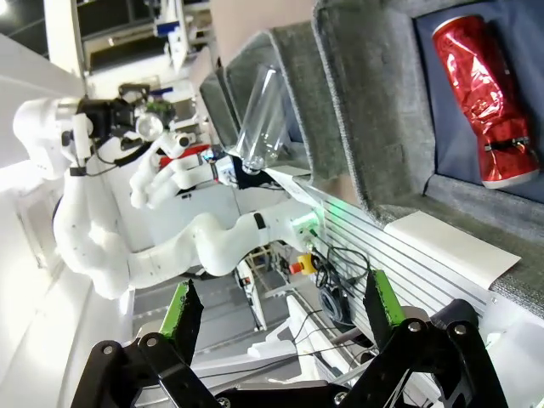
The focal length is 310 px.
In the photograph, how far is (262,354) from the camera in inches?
37.79

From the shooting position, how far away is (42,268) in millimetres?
2218

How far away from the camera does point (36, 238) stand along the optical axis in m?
2.264

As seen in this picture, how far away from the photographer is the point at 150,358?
0.088m

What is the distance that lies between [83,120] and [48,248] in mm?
2762

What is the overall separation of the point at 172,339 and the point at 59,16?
6.544 m

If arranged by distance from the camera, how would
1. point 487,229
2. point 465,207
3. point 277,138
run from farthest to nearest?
point 277,138, point 465,207, point 487,229

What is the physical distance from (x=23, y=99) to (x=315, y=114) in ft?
11.987

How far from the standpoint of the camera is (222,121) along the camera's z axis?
948 mm

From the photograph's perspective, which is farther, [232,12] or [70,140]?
[232,12]

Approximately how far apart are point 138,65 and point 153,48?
1.332 feet

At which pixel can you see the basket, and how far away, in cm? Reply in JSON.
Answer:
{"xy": [361, 111], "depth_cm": 29.1}

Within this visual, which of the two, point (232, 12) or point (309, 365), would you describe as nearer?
point (232, 12)

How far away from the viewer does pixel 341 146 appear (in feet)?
1.344

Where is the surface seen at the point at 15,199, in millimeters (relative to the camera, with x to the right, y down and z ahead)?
(-2264, -100, 2071)

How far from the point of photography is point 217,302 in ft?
14.593

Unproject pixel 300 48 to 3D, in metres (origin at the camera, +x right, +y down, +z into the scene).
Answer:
(0.036, -0.203, 0.352)

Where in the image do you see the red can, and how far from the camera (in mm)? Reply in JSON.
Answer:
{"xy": [486, 97], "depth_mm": 169}

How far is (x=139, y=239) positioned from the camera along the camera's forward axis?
18.210 feet
